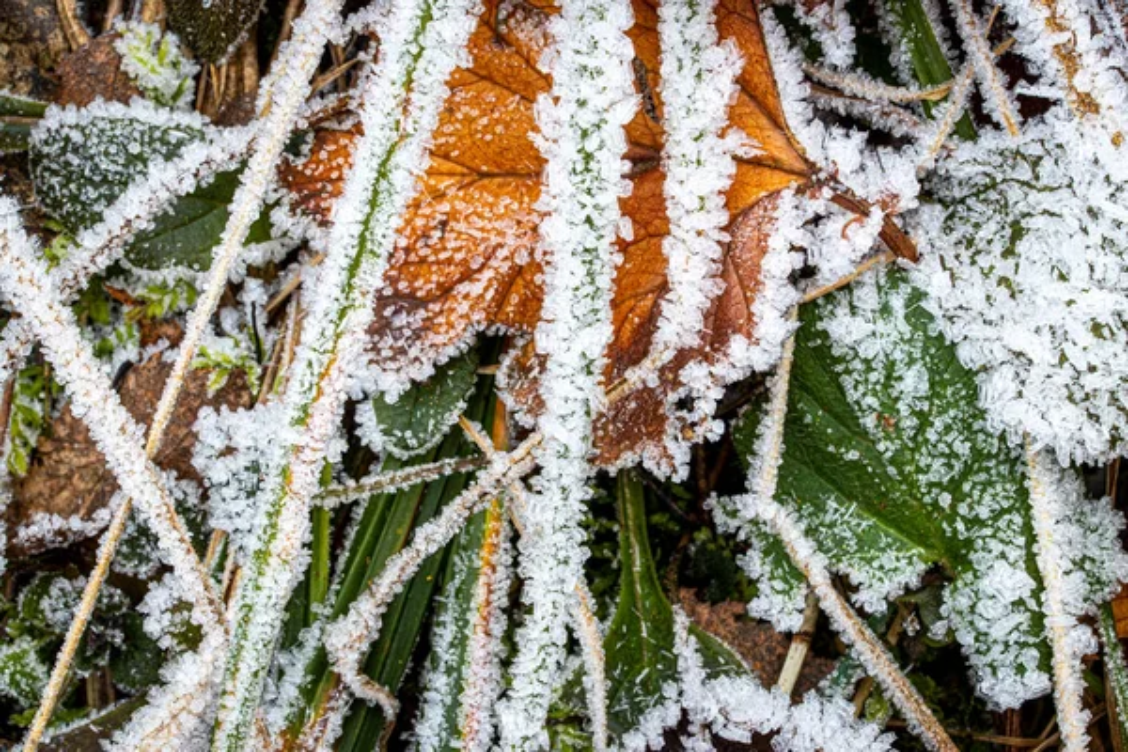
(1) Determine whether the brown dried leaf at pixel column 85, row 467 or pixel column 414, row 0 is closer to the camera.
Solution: pixel column 414, row 0
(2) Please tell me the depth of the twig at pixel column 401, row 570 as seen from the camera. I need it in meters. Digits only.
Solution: 0.109
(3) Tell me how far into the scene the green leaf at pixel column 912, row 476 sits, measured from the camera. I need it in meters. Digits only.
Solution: 0.110
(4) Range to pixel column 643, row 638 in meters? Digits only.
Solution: 0.117
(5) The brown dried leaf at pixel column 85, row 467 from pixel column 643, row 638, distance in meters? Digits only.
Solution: 0.056
